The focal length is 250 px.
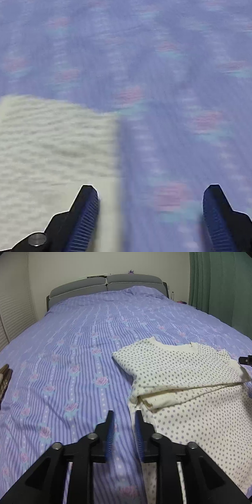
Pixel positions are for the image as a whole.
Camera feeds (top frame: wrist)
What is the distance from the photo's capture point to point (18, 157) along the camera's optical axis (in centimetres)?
16.8

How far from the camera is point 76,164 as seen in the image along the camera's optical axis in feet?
0.532

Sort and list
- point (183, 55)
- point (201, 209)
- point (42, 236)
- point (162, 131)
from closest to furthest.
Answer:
point (42, 236)
point (201, 209)
point (162, 131)
point (183, 55)

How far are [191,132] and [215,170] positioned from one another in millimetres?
33

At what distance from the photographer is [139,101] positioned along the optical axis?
0.652ft

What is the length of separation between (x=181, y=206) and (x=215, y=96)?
3.83 inches

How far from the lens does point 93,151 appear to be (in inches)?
6.54

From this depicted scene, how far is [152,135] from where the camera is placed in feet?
0.587

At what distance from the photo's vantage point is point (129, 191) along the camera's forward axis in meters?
0.155

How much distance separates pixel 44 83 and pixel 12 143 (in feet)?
0.221

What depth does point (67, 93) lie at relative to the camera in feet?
0.682

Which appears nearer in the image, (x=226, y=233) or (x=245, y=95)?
(x=226, y=233)

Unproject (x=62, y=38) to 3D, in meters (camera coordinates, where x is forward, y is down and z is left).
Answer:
(0.259, -0.093, 0.070)

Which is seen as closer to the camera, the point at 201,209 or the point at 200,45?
the point at 201,209

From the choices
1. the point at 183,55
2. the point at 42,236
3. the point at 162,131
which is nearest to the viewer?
the point at 42,236

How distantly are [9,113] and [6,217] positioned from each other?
90 mm

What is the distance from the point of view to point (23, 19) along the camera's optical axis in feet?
0.974

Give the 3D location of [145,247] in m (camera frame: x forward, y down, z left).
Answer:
(0.134, 0.069, -0.010)

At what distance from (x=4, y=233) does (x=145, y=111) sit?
0.132 meters

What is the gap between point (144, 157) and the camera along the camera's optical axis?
169mm

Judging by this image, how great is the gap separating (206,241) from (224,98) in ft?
0.377

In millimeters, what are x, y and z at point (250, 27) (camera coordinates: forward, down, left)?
(257, -117, -144)

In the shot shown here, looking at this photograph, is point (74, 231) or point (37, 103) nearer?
point (74, 231)
